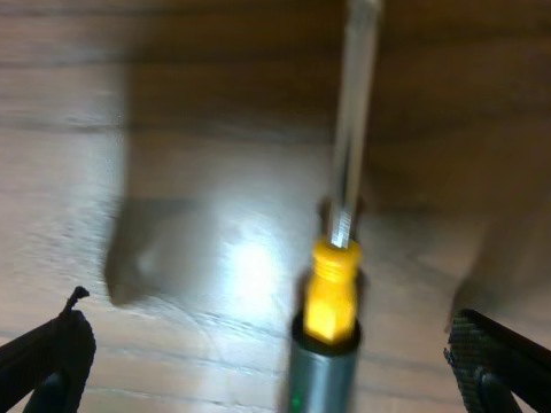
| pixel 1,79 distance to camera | 7.7 cm |
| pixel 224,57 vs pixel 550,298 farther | Pixel 550,298 |
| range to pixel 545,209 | 8.4 cm |
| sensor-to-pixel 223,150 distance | 8.2 cm |
